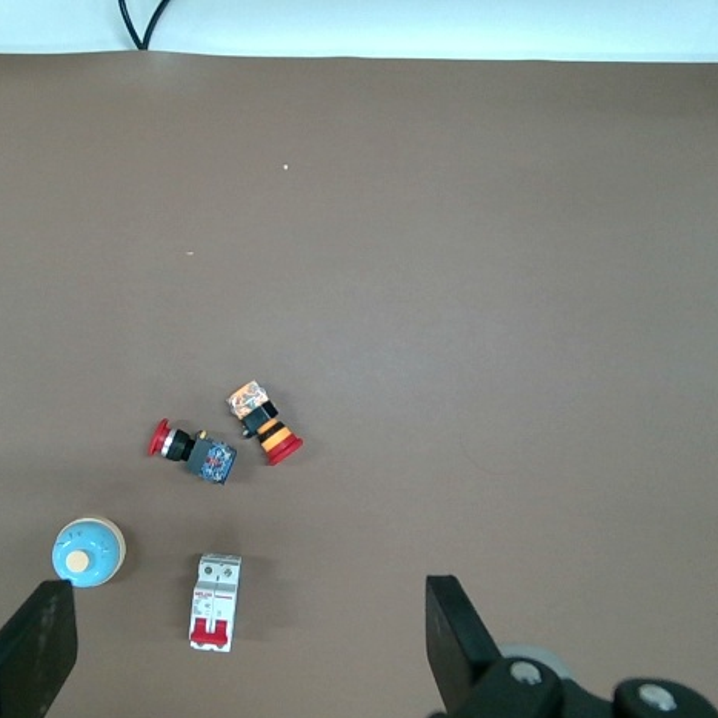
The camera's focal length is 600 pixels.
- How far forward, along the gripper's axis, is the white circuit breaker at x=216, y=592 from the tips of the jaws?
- 32.6 cm or so.
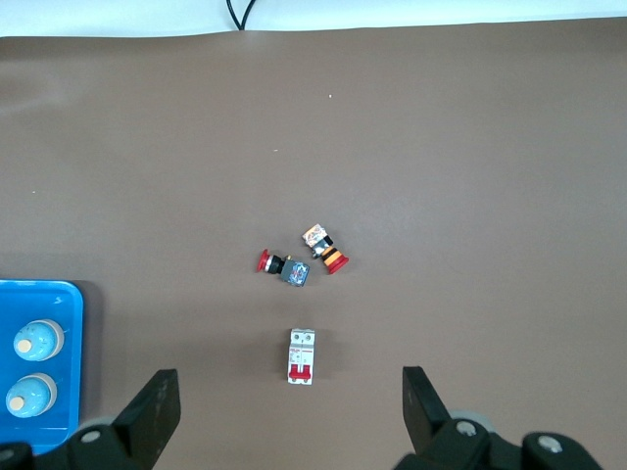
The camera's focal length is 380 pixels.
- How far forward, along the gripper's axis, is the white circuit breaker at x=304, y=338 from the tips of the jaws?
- 38.9 cm or so.
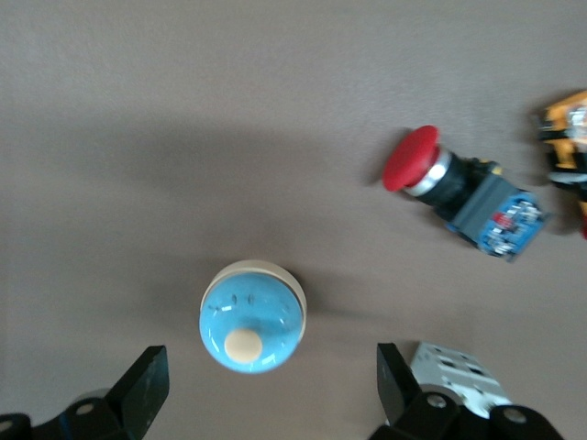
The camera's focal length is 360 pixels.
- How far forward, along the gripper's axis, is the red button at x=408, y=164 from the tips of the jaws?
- 1.6 cm or so.
